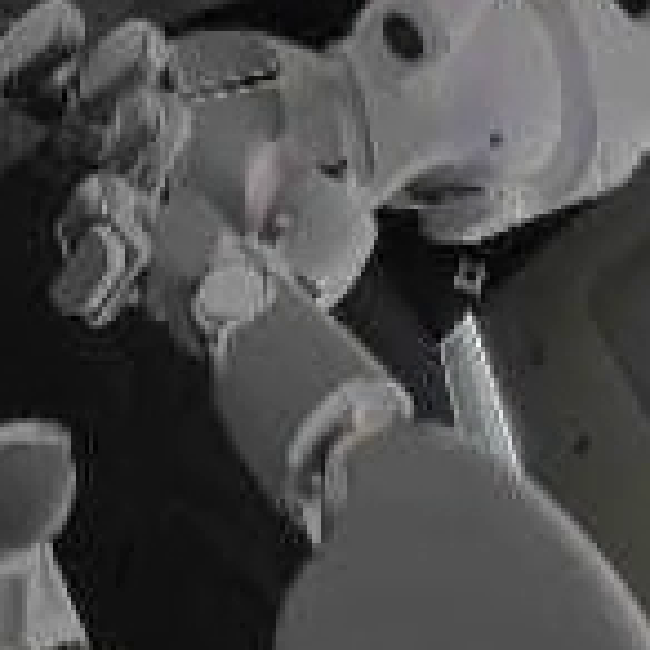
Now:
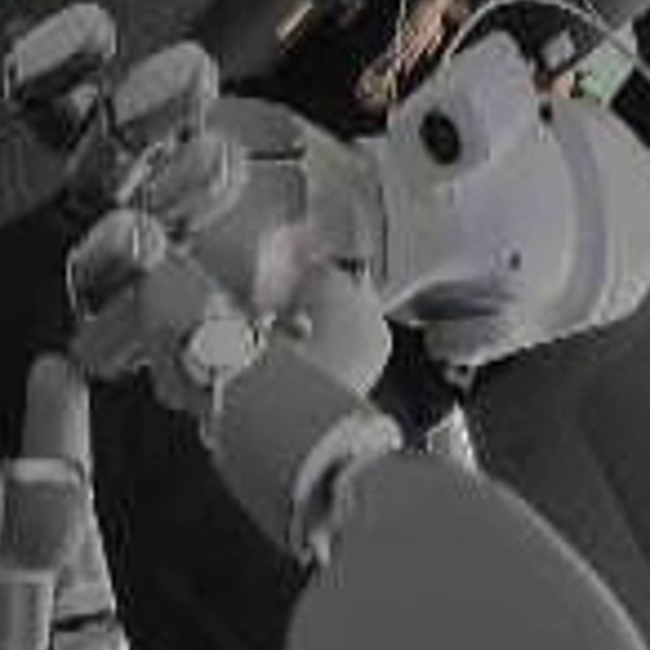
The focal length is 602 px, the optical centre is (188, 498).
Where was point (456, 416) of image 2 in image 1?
[468, 323]
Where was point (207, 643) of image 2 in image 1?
[231, 561]
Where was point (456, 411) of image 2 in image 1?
[468, 318]
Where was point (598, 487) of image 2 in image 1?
[613, 377]
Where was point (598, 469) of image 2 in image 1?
[612, 359]
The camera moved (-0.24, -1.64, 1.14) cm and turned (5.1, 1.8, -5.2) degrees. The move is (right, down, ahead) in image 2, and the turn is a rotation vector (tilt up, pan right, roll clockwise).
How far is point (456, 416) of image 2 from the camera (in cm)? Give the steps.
Match in image 1: (468, 323)
Lens distortion: too large to triangulate
Depth by eye ≈ 339.0 cm
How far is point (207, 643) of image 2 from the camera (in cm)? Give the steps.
Match in image 1: (231, 561)
Lens distortion: too large to triangulate
Depth by eye ≈ 122.7 cm
